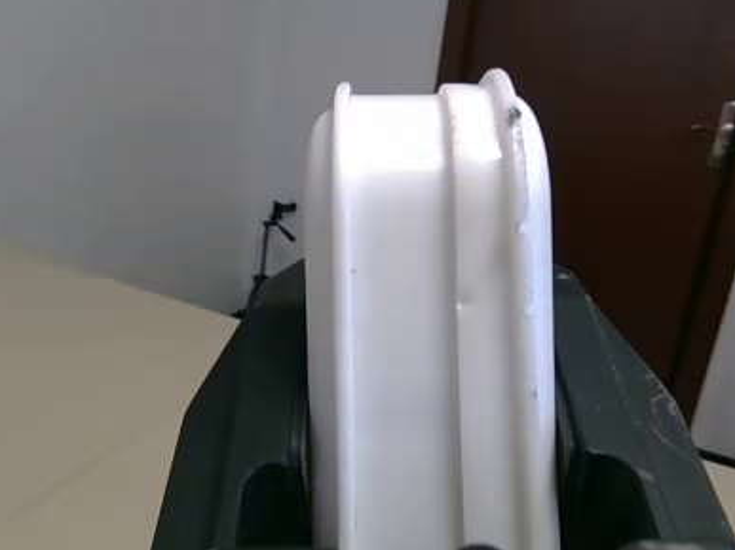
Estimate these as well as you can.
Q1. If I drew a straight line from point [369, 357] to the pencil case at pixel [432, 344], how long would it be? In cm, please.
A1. About 0.7 centimetres

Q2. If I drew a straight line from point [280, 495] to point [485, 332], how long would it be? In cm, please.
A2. About 2.8 centimetres

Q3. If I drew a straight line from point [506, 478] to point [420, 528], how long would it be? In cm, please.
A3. About 1.1 centimetres

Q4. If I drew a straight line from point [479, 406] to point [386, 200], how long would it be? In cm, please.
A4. About 2.5 centimetres

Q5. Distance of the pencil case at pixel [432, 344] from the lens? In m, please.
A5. About 0.083 metres

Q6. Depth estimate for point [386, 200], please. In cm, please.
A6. About 8.5 centimetres

